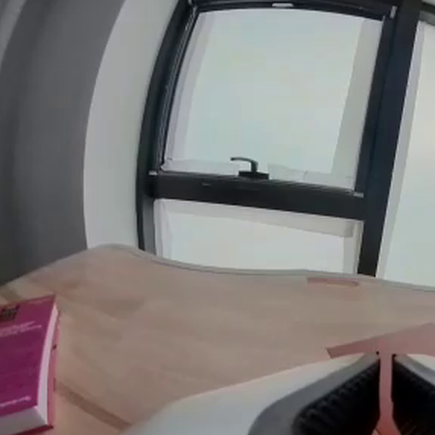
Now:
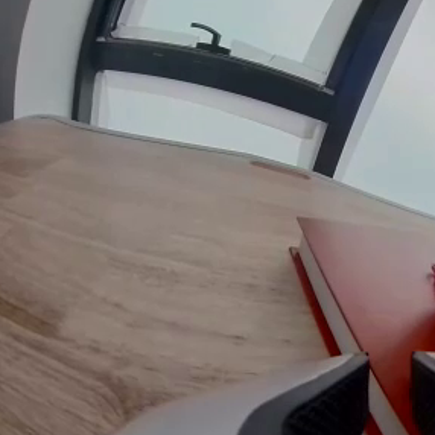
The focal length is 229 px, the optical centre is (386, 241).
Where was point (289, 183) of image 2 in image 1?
[343, 293]
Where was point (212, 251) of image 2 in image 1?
hidden
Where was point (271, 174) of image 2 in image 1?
[326, 288]
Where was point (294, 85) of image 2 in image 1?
[328, 195]
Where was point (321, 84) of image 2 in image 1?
[351, 189]
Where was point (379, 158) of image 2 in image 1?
[415, 239]
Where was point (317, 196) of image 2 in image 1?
[369, 302]
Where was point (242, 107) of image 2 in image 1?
[288, 220]
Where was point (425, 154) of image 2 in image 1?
out of view
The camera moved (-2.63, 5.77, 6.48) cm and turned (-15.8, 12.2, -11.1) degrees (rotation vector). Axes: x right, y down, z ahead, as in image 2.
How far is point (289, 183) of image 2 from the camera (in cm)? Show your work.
Match in image 1: (343, 293)
Lens distortion: too large to triangulate
Estimated depth ≈ 37.3 cm
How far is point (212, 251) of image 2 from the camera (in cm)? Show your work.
Match in image 1: hidden, so can't triangulate
Estimated depth ≈ 16.6 cm
